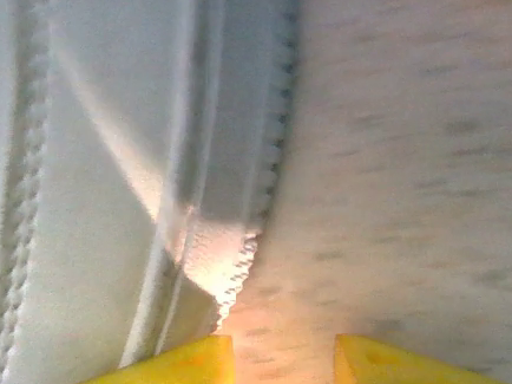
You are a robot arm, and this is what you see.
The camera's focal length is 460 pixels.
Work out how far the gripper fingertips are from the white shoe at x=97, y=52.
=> 0.070 m
